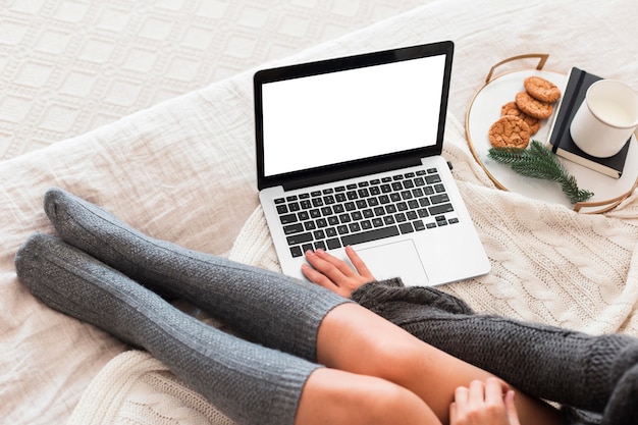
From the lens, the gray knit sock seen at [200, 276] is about 5.2 feet away.
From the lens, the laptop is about 5.6 feet away.
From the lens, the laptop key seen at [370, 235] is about 5.5 feet away.
